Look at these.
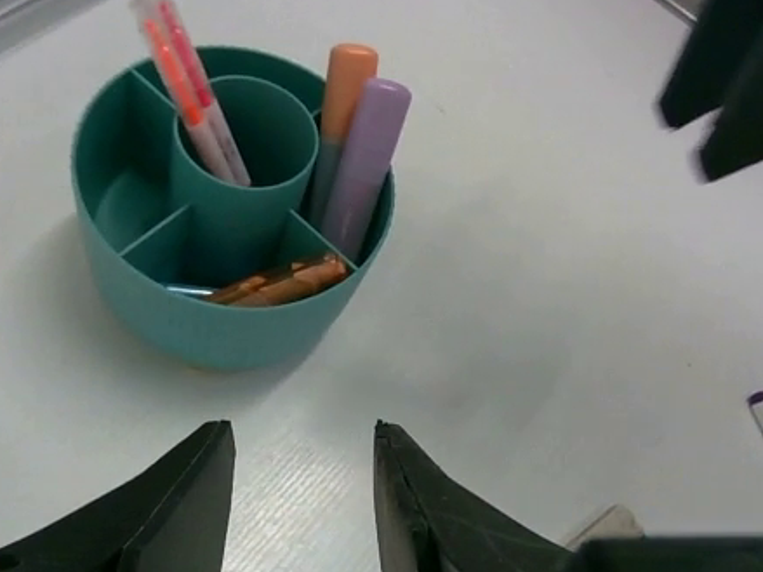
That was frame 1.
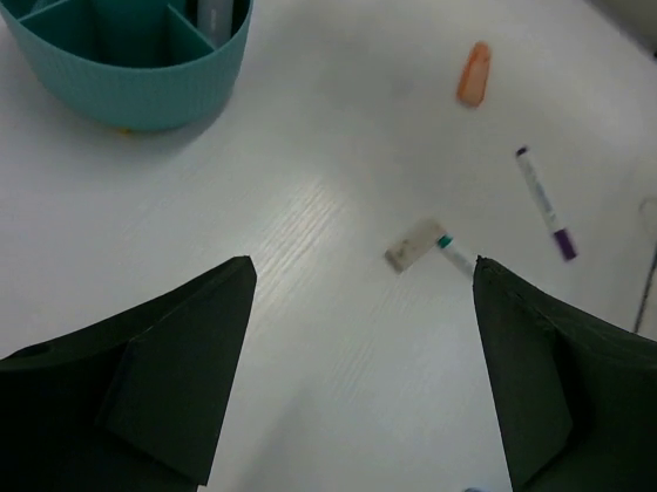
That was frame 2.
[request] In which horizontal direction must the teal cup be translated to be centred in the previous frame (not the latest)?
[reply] right
